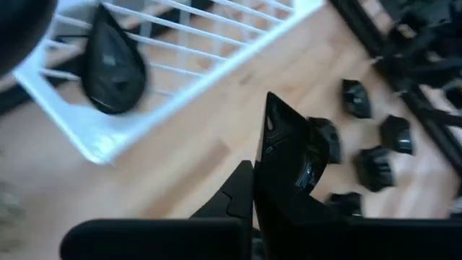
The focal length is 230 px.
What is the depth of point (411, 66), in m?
0.39
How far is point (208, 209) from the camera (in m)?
0.06
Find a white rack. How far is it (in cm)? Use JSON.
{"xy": [105, 132], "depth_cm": 17.8}
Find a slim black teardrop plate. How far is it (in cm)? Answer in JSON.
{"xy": [114, 79], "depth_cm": 18.0}
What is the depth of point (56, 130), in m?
0.29
